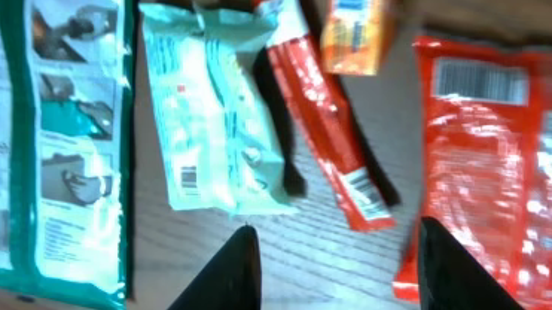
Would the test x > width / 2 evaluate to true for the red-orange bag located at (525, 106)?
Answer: yes
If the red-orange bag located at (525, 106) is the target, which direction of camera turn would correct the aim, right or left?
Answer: right
